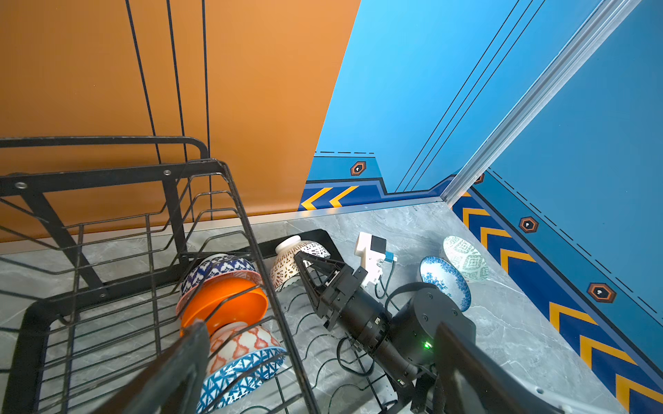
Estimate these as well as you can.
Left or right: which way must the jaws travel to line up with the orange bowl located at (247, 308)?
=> Left, that's it.
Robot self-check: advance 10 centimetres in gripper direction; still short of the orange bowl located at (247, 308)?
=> yes
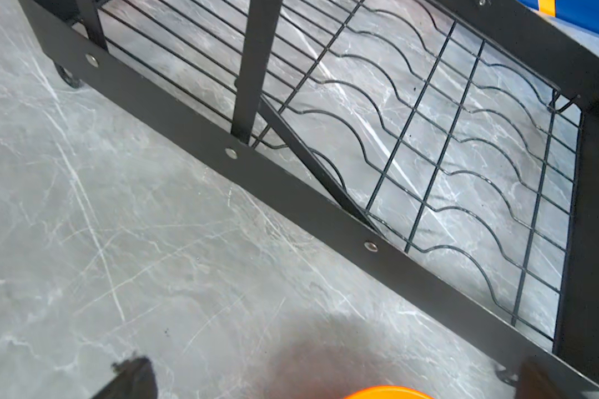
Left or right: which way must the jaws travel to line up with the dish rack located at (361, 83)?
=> Right, that's it.
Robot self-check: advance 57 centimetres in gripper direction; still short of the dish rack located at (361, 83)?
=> no
